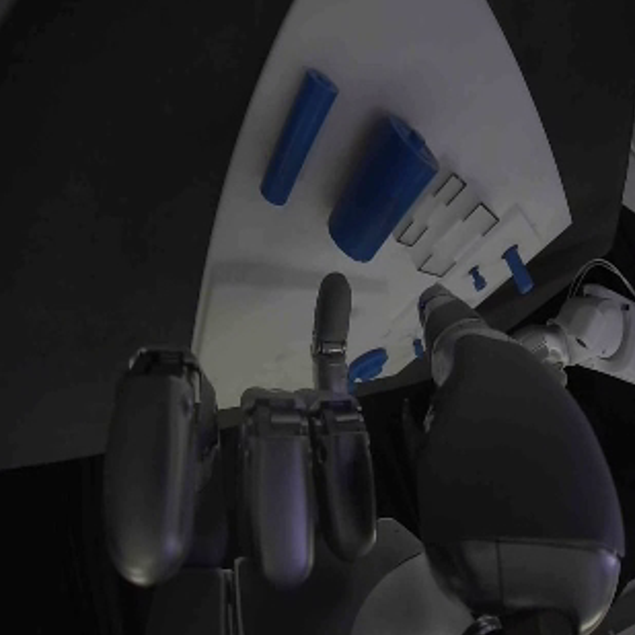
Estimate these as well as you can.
Pixel (594, 183) appears at a camera distance of 193 millimeters.
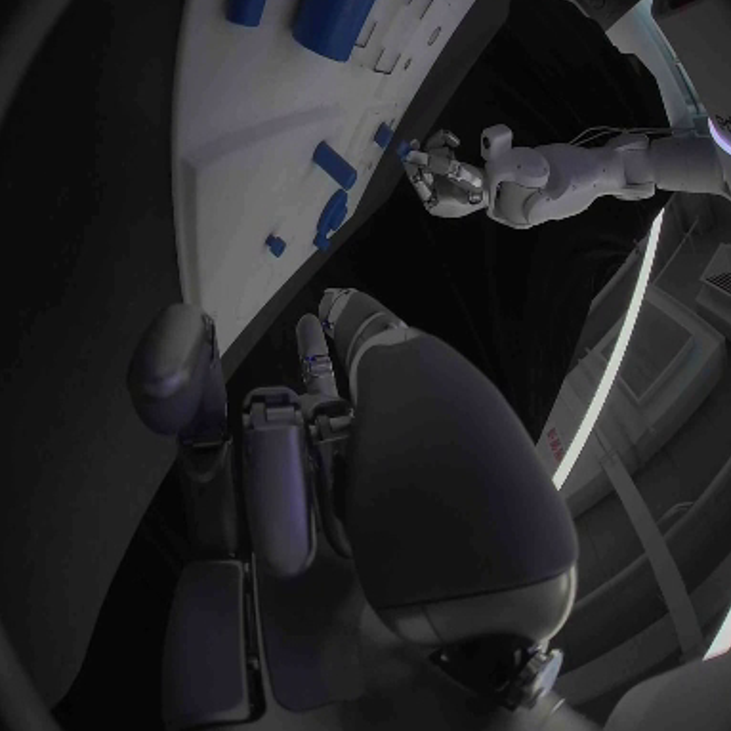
Pixel (560, 371) appears at a camera distance of 1181 millimeters.
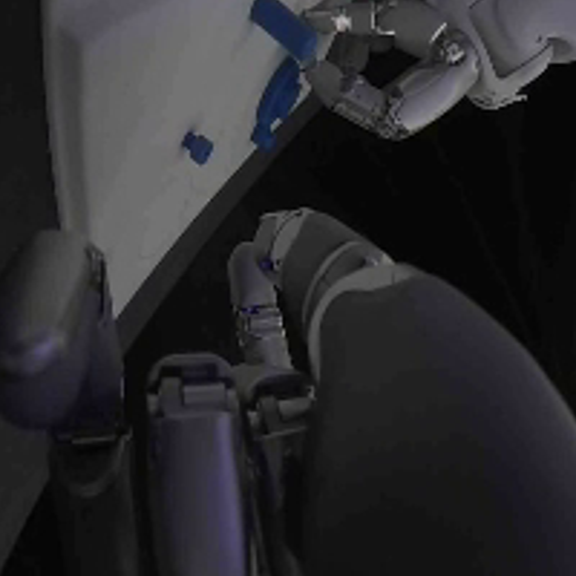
Pixel (565, 174) appears at a camera distance of 876 millimeters.
